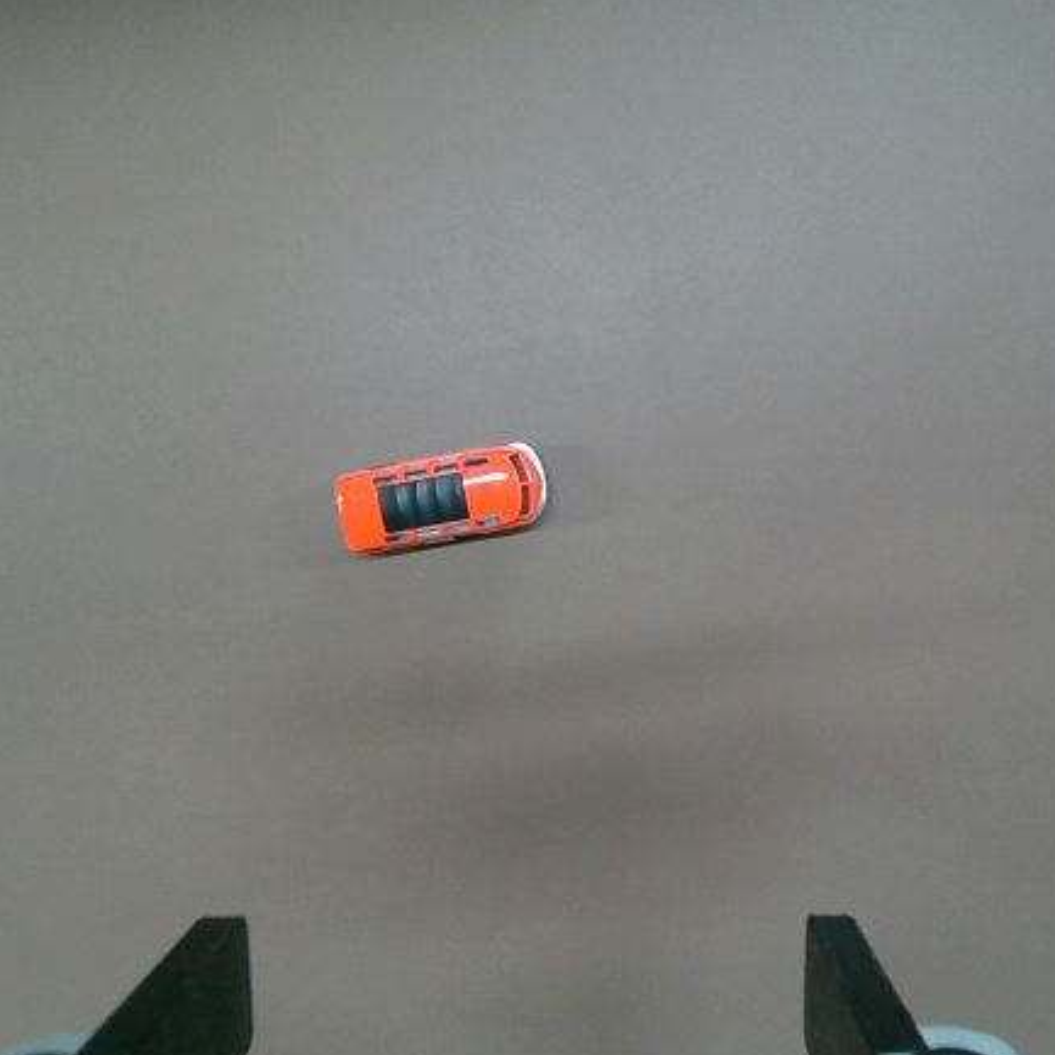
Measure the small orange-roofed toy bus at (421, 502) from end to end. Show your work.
Actual size: about 12.4 cm
Edges: (339, 517), (545, 480)
Size in pixels = sqrt((545 - 339)^2 + (517 - 480)^2) = 209 px
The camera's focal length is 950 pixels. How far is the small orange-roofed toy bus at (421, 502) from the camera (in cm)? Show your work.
Distance = focal length * actual size / size in pixels = 950 * 12.4 / 209 = 56.4 cm
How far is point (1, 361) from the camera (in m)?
0.594
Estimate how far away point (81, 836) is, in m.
0.639
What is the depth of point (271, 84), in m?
0.567
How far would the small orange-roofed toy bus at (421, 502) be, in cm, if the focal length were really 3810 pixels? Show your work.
Distance = focal length * actual size / size in pixels = 3810 * 12.4 / 209 = 226.0 cm
